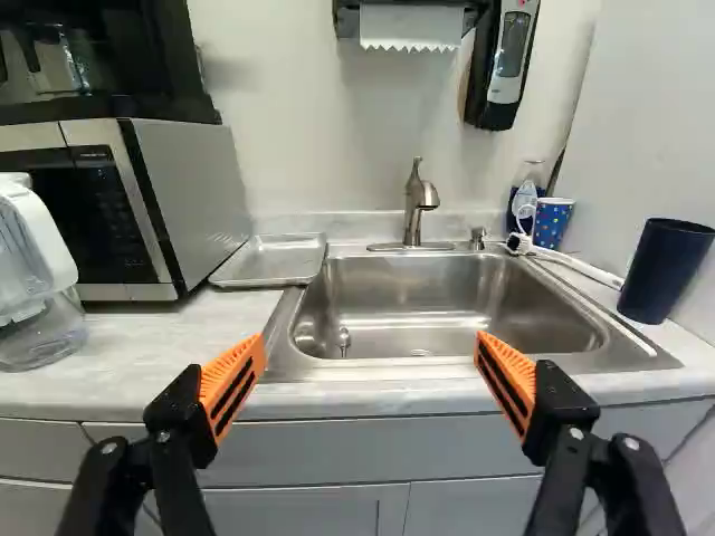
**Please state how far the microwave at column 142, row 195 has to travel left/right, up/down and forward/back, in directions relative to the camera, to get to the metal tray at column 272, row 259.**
Right by 8.3 centimeters, then down by 7.4 centimeters, then forward by 32.0 centimeters.

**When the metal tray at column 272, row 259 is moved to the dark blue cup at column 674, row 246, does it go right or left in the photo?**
Right.

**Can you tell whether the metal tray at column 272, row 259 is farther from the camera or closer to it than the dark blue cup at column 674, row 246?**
Farther.

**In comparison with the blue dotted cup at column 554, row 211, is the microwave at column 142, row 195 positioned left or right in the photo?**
Left.

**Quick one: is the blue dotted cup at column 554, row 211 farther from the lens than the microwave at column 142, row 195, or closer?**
Farther.

